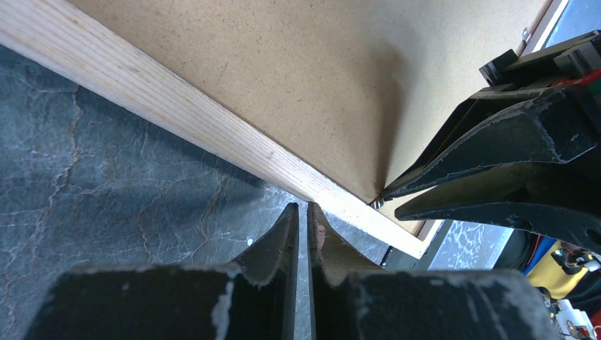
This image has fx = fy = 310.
camera-nearest of the surface at column 184, row 103 and the surface at column 489, row 79: the surface at column 184, row 103
camera-nearest of the surface at column 533, row 71 and the surface at column 246, row 72: the surface at column 246, row 72
camera-nearest of the surface at column 538, row 108 and the surface at column 347, row 216: the surface at column 538, row 108
the surface at column 260, row 27 depth from viewpoint: 4 in
the surface at column 347, row 216 distance from the surface at column 260, row 27: 4 in
spatial distance the surface at column 538, row 108 to the surface at column 246, row 72: 4 in
